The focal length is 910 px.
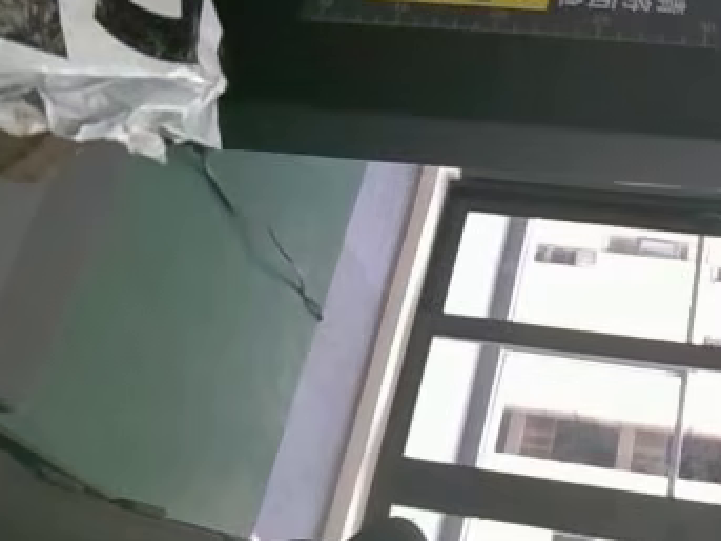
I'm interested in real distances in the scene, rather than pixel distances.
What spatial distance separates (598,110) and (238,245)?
1.205 feet

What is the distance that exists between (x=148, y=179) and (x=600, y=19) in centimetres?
29.8

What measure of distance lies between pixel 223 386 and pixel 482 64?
0.368m

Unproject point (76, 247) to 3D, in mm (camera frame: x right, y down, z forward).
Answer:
(-135, -10, 478)

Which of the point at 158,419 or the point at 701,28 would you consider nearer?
the point at 701,28

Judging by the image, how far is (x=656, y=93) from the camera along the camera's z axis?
0.396 metres

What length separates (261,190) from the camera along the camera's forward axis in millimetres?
729

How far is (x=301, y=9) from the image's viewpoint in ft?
1.563

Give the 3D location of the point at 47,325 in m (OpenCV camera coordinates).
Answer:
(-0.146, 0.028, 0.464)

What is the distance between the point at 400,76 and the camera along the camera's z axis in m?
0.439

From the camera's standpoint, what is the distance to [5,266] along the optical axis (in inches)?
17.12

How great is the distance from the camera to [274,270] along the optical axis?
2.511 ft

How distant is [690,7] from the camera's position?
0.415m

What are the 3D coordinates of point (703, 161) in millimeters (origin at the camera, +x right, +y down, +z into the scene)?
(153, -50, 391)

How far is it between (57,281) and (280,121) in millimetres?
132

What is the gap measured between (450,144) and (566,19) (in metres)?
0.080

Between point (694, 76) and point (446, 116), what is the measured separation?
0.113 metres

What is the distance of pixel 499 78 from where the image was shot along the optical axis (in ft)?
1.390

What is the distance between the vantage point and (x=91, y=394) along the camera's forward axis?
56.5cm
